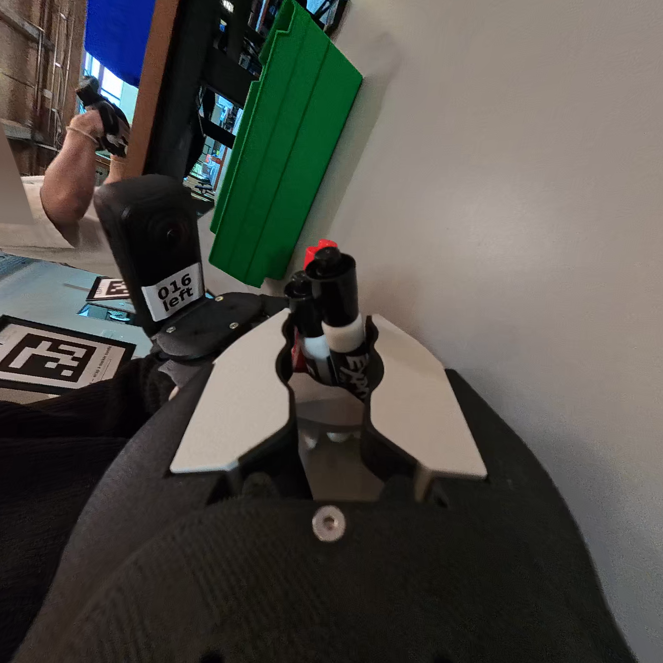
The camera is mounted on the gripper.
Find the distance between the spot at (212, 356) and the camera. (in inches) -> 6.5 inches
Find the distance between the spot at (226, 439) and the camera. (in inches) -> 2.7 inches
Find the distance between the spot at (121, 323) and the camera. (in inches) -> 175.5 inches
Find the distance between the spot at (432, 399) and the camera. (in inches) -> 3.2 inches
Find the distance between the spot at (50, 279) and the camera. (in inches) -> 170.7 inches
Find the distance between the spot at (455, 301) and the camera. (in inches) -> 5.9 inches
From where this photo was taken, how far away is the spot at (54, 18) (inches)? -> 153.9 inches
